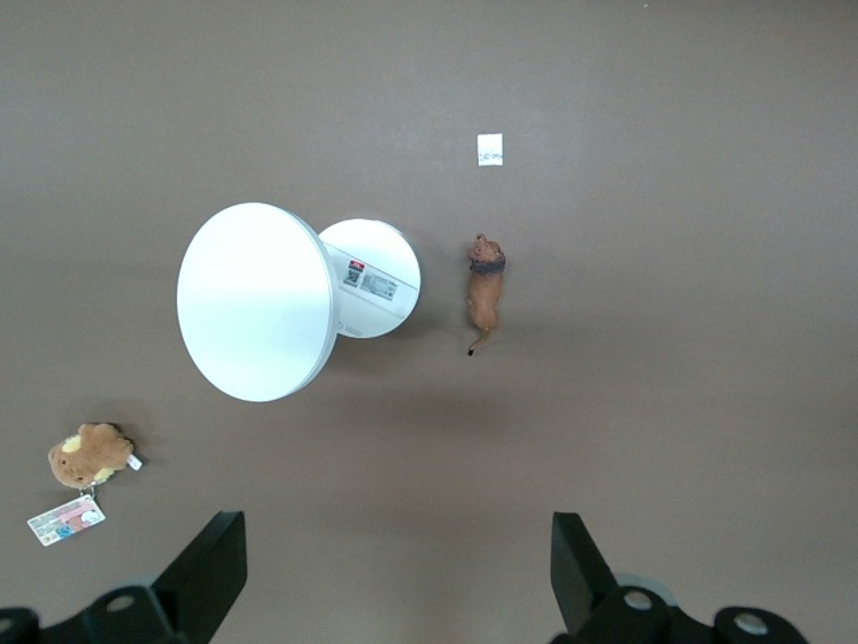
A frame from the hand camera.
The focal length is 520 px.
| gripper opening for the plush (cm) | 5.5 |
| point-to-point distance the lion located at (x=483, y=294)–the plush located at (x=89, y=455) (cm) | 45.6 |
